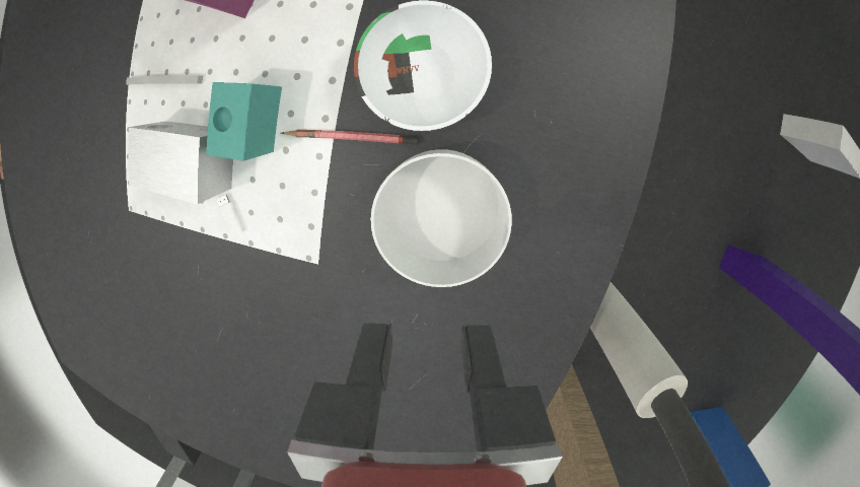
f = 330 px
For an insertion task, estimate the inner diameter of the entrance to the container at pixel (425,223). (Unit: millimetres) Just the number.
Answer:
103
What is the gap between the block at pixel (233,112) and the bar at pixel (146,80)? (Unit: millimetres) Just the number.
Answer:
57
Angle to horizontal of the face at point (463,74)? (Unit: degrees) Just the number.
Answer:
47
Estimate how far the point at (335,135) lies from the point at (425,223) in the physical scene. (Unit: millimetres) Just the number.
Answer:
110
